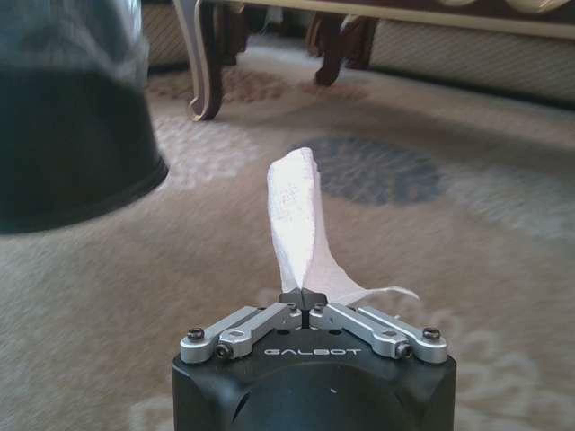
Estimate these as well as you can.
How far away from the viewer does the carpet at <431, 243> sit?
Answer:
0.580 m.
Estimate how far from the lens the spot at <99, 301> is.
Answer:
0.428 m.
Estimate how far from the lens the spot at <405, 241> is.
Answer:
0.583 m.
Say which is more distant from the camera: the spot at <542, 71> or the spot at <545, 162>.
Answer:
The spot at <542, 71>.
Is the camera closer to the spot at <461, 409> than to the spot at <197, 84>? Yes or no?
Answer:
Yes.
